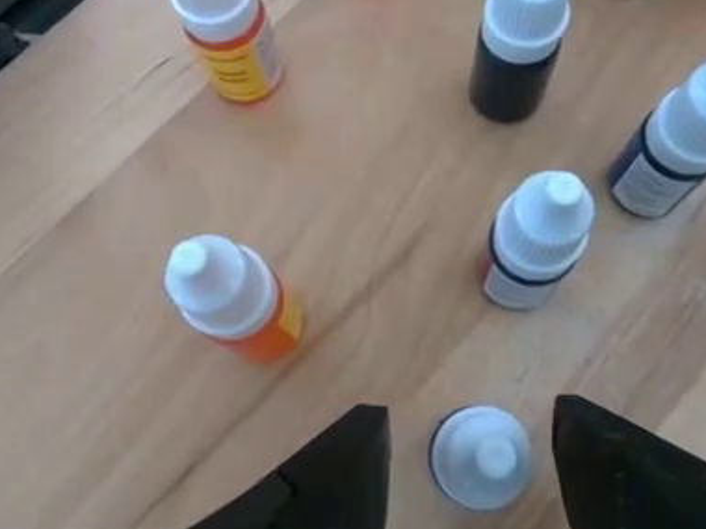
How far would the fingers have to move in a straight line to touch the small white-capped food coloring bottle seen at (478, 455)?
0.7in.
